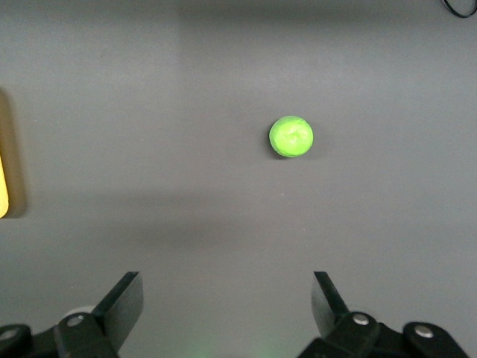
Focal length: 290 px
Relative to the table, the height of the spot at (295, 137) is 6.2 centimetres.
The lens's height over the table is 54.7 centimetres.
